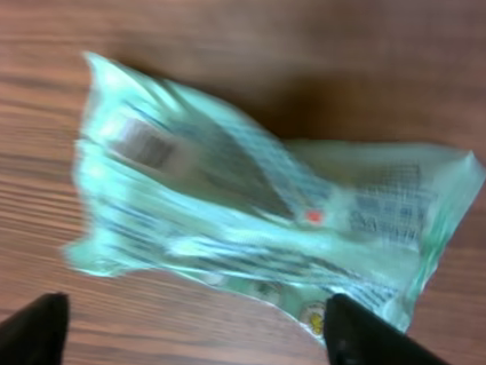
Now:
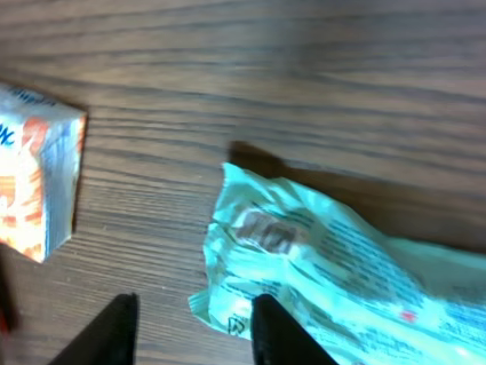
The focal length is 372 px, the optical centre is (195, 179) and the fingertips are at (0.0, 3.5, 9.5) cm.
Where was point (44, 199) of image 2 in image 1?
out of view
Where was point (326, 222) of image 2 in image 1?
[213, 124]
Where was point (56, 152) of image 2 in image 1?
out of view
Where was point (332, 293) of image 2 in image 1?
[224, 210]
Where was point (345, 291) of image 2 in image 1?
[240, 203]
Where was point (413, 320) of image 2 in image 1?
[321, 220]
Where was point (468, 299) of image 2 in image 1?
[378, 180]
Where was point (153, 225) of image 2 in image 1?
[63, 170]
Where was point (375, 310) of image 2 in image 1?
[277, 220]
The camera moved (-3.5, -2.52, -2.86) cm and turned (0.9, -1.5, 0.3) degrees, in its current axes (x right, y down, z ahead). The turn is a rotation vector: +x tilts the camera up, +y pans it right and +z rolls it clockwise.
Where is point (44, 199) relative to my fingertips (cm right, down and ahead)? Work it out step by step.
In image 1: out of view, so can't triangulate
Estimated depth ≈ 16.2 cm
Right of the camera = (x − centre x) × depth / focal length = (44 − 195) × 16.2 / 372 = -6.6 cm
Down from the camera = (y − centre y) × depth / focal length = (199 − 179) × 16.2 / 372 = 0.9 cm
Offset = (right, down, depth) − fingertips = (-6.6, 0.9, 16.2) − (0.0, 3.5, 9.5) = (-6.6, -2.6, 6.7) cm
Between the fingers? no
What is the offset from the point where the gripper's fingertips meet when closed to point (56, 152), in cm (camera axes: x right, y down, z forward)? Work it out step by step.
In image 1: out of view, so can't triangulate
Estimated depth ≈ 15.9 cm
Right of the camera = (x − centre x) × depth / focal length = (56 − 195) × 15.9 / 372 = -5.9 cm
Down from the camera = (y − centre y) × depth / focal length = (152 − 179) × 15.9 / 372 = -1.2 cm
Offset = (right, down, depth) − fingertips = (-5.9, -1.2, 15.9) − (0.0, 3.5, 9.5) = (-5.9, -4.7, 6.4) cm
Between the fingers? no
